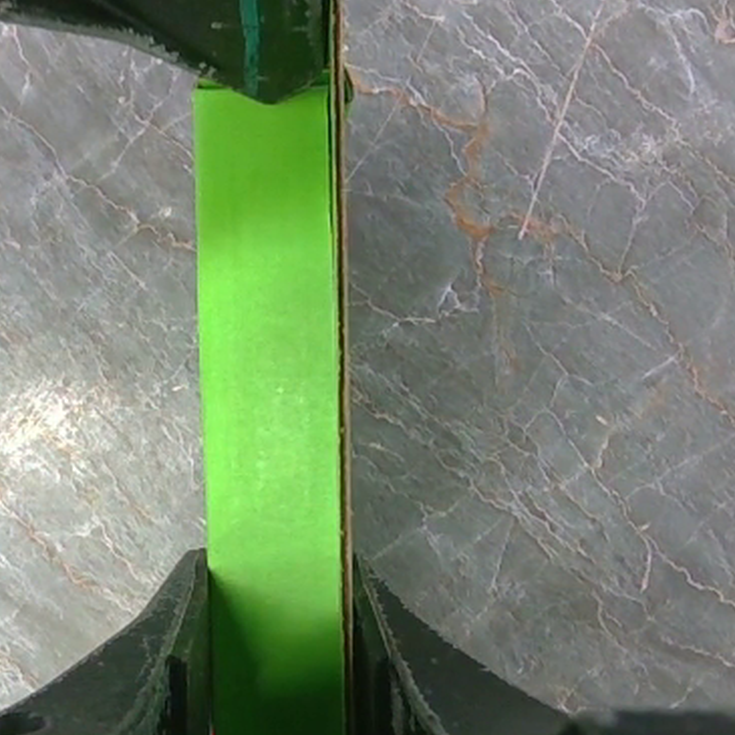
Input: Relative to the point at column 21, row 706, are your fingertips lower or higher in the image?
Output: higher
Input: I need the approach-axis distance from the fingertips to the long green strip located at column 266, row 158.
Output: roughly 3.6 cm
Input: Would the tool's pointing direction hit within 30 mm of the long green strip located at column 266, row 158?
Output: no
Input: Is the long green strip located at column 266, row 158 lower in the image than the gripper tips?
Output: no
